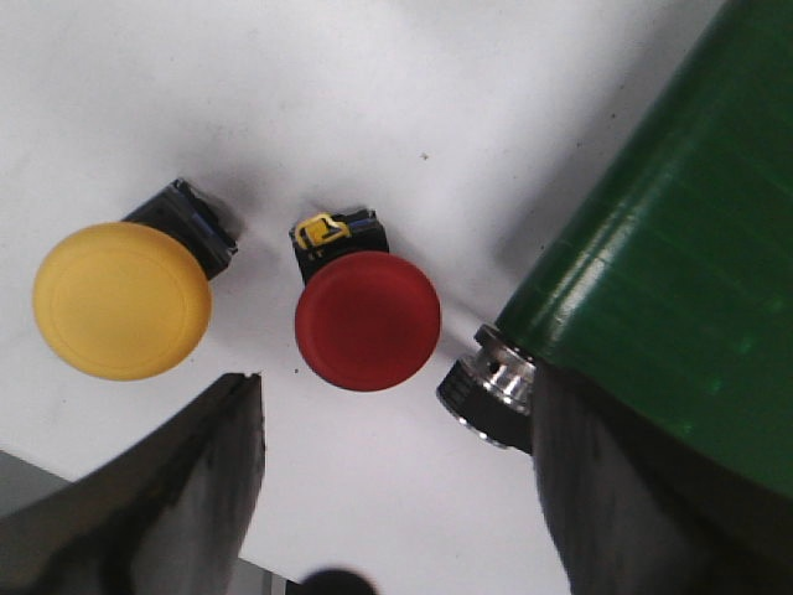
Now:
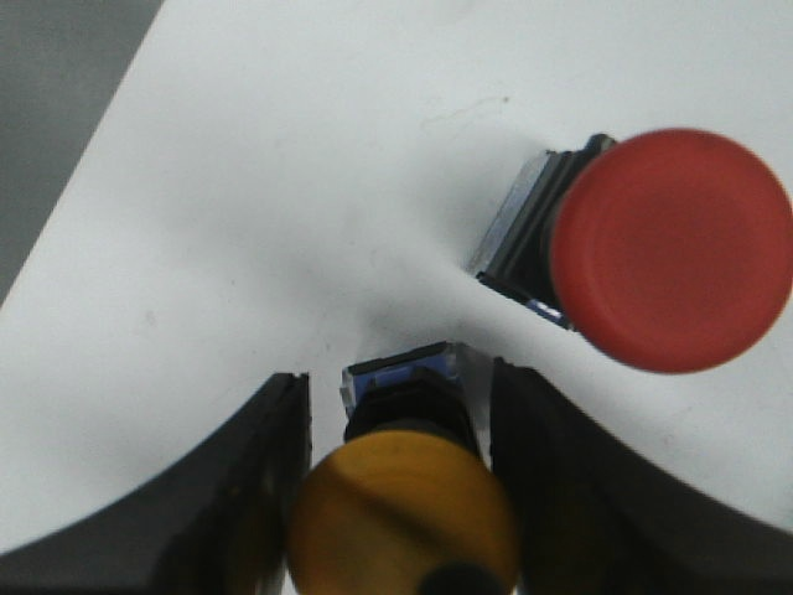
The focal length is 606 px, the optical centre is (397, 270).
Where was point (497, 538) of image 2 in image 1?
on the gripper
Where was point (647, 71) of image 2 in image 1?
out of view
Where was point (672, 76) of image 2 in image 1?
out of view
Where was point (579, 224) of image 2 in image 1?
moved
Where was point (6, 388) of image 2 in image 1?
out of view
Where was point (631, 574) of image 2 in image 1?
on the gripper
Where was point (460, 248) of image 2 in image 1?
out of view
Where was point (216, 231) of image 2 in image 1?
out of view
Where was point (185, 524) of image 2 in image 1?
on the gripper
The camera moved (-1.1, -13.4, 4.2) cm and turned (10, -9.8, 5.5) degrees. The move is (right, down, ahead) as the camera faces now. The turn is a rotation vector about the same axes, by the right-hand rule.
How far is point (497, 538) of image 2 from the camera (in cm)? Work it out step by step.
In image 1: it moves with the camera, so can't triangulate
Depth by eye ≈ 9.2 cm
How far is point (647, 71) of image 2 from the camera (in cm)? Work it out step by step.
In image 1: out of view, so can't triangulate
Depth by eye ≈ 16.8 cm
